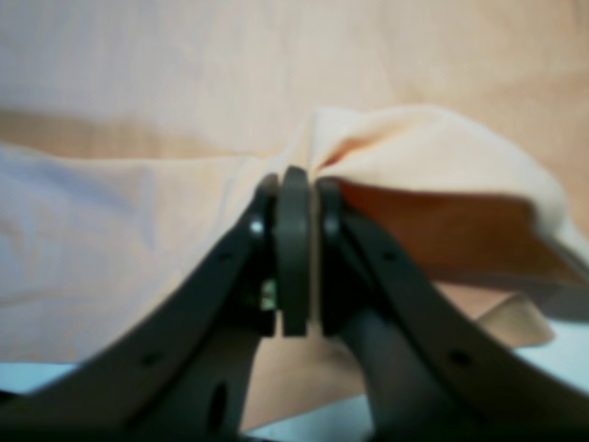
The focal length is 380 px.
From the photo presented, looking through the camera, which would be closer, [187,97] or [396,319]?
[396,319]

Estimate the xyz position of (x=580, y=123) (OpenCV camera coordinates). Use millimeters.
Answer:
(122, -42, 158)

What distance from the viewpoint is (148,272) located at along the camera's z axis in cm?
23.8

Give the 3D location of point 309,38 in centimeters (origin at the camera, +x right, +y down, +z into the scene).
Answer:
(0.8, -9.9, 20.8)

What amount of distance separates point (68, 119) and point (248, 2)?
0.498ft

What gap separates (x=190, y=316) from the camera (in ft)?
0.23

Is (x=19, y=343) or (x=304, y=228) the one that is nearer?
(x=304, y=228)

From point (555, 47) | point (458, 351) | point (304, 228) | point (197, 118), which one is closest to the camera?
point (458, 351)

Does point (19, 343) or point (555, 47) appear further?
point (19, 343)

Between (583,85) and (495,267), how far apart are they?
3.45 inches

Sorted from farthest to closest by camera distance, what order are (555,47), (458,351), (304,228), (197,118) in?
1. (197,118)
2. (555,47)
3. (304,228)
4. (458,351)

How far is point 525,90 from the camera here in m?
0.17

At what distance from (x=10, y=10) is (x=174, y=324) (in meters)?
0.37

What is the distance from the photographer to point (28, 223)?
281 mm

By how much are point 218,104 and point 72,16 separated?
15.0 cm

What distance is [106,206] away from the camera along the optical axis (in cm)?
25.1

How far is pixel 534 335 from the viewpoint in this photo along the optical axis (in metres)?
0.14

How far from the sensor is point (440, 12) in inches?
7.16

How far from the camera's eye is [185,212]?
225 millimetres

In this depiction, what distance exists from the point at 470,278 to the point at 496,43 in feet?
0.35

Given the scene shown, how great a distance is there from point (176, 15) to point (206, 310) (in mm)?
231

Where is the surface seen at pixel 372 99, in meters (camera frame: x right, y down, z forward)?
(0.040, -0.062, 0.194)

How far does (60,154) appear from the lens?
0.903 ft
